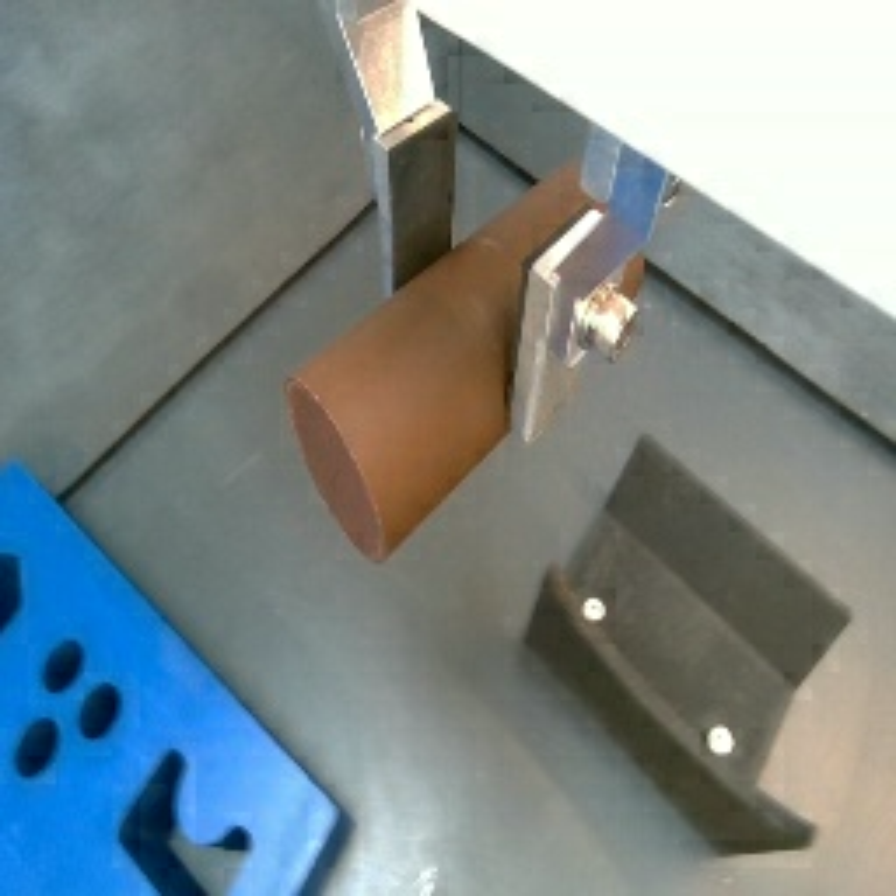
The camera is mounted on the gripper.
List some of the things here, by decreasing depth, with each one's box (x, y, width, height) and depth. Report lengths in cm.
- black plastic bracket: [528, 438, 322, 416]; 29.4 cm
- blue plastic board: [0, 466, 340, 430]; 23.3 cm

